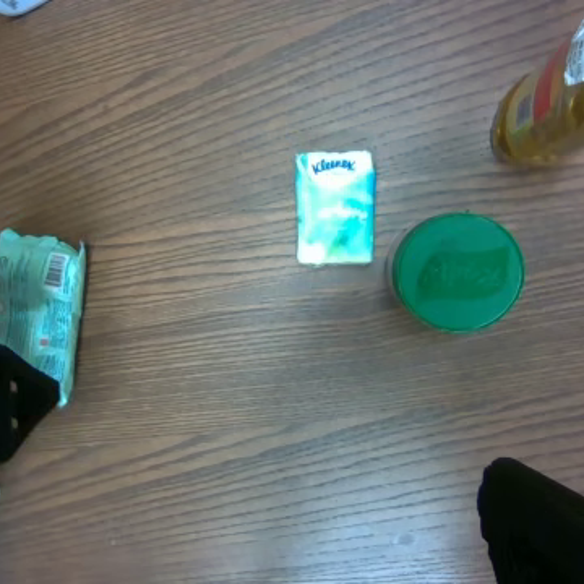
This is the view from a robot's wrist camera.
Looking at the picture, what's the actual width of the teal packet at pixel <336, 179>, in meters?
Around 0.049 meters.

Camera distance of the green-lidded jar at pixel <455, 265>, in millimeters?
Around 283 millimeters.

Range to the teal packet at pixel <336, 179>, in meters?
Around 0.349 meters.

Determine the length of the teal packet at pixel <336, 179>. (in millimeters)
Around 73 millimeters.

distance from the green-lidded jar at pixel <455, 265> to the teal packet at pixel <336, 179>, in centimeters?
Around 10.2 centimeters.

